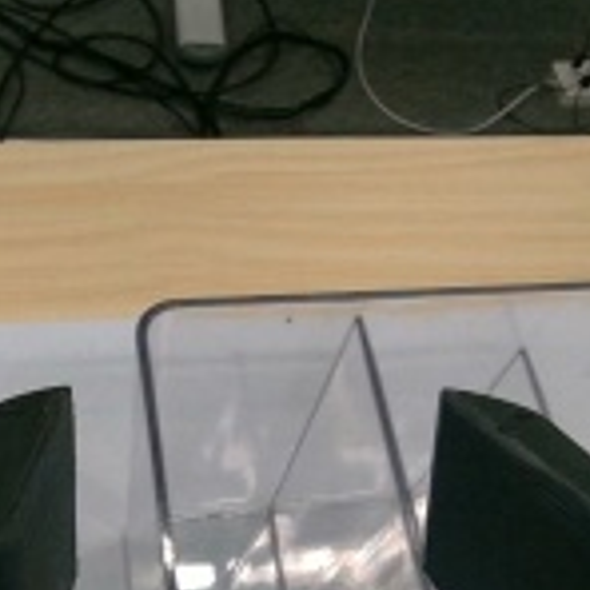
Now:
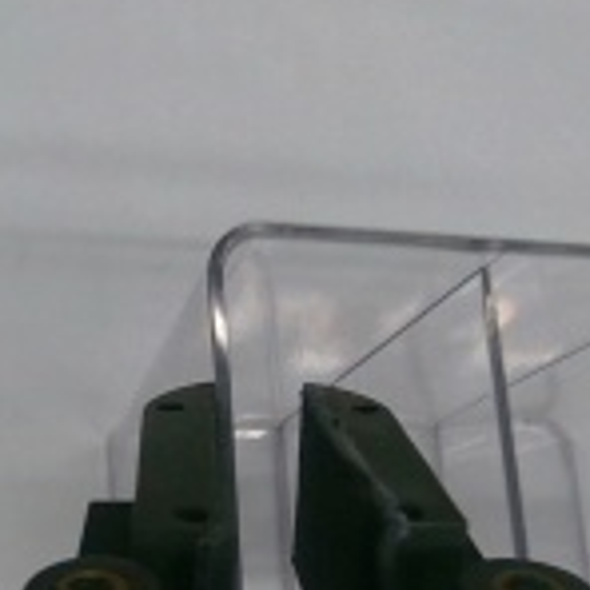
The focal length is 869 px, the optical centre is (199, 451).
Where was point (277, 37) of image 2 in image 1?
[338, 488]
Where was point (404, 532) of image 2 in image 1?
on the gripper
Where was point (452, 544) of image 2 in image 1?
on the gripper
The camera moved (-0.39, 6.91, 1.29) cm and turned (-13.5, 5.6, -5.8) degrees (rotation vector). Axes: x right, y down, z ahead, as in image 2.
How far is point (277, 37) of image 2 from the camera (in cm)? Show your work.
Same point in image 1: (338, 488)
Lens distortion: small
With the camera's turn undone = (338, 488) rotated by (13.5, -5.6, 5.8) degrees = (259, 292)
Shift in y = 292 - 37 = 255 px
Pixels from centre = 292 - 451 = -159 px
Depth = (focal length * move down - pixels from centre * move ahead) / shift = (869 * 6.91 - (-159) * 1.29) / 255 = (6004.79 - (-205.11)) / 255 = 6209.9 / 255 = 24.4 cm
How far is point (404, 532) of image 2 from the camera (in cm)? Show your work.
Same point in image 1: it moves with the camera, so can't triangulate
Depth ~ 8.1 cm
